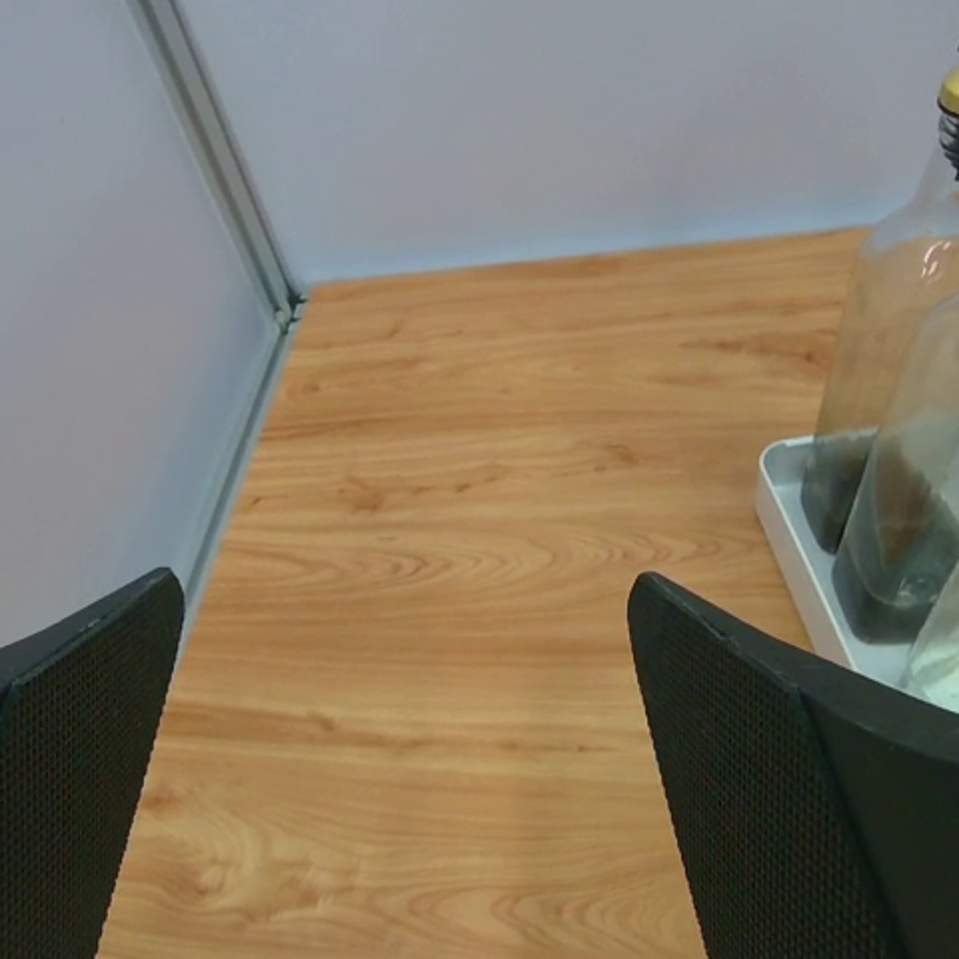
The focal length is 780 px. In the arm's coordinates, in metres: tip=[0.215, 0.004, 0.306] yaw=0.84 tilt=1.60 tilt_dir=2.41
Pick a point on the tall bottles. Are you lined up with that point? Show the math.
Tall bottles: pixel (918, 298)
Spot straight below the gripper: (554, 942)
Gap right in the picture ≈ 0.191 m
Gap up in the picture ≈ 0.191 m
Picture right, in the arm's axes = (cos(yaw), sin(yaw)) = (cos(0.84), sin(0.84)) = (0.667, 0.745)
Picture up, in the arm's axes = (-sin(yaw), cos(yaw)) = (-0.745, 0.667)
Move = gap right × picture right + gap up × picture up = 0.191 × (0.667, 0.745) + 0.191 × (-0.745, 0.667) = (-0.015, 0.270) m
Goal = tip + move = (0.215, 0.004) + (-0.015, 0.270) = (0.200, 0.274) m
Length of the move = √((-0.015)² + 0.270²) = 0.270 m
Lined up (within 0.02 m)? 0.270 ≥ 0.02, so no
